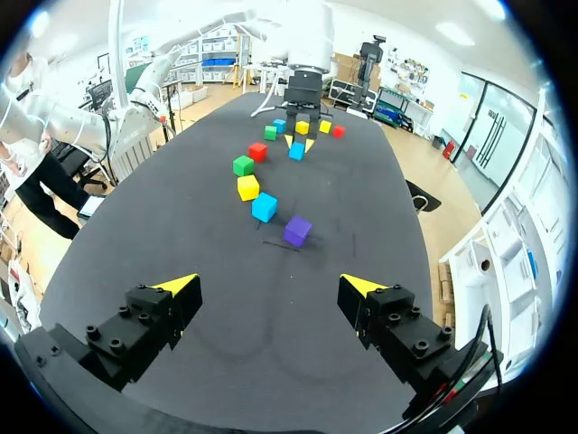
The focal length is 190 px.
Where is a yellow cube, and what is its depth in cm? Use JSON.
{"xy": [247, 185], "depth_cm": 31.8}
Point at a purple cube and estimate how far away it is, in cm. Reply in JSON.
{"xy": [298, 228], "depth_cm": 27.0}
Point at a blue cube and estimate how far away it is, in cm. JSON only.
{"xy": [264, 208], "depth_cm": 29.4}
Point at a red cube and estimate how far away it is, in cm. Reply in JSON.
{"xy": [257, 149], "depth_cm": 40.2}
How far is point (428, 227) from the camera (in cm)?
136.5
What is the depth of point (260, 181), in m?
0.375
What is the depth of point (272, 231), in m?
0.297
